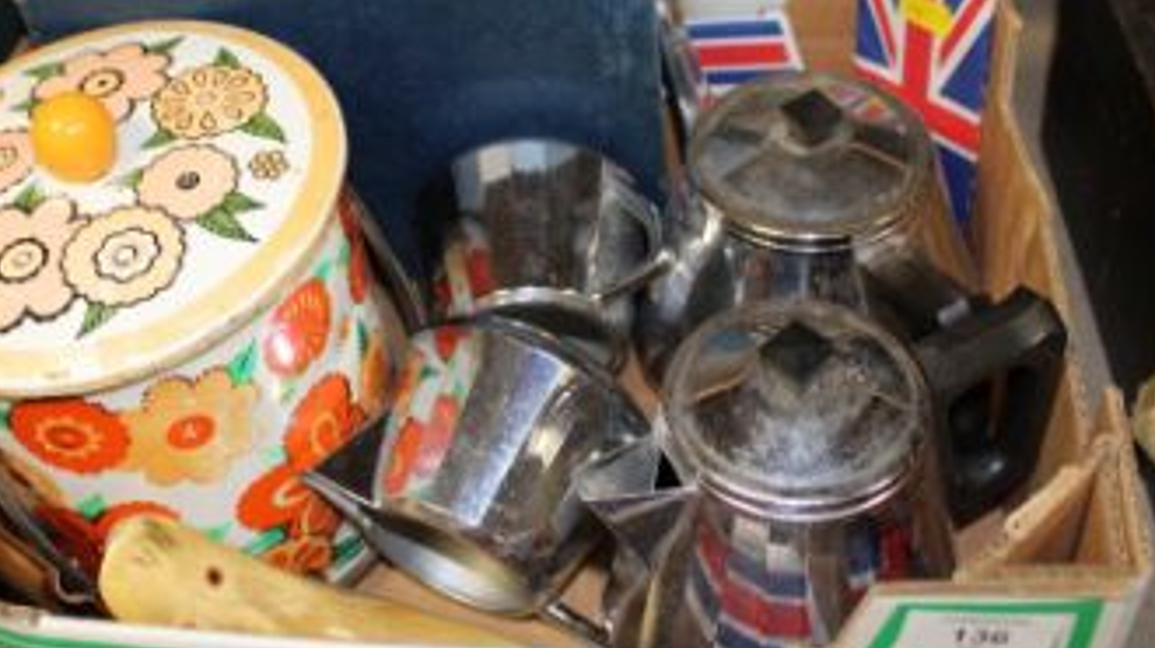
<question>camera to the silver plated teapot @ [796, 474] distance pls
Report lengths in inches.</question>
<answer>27.1 inches.</answer>
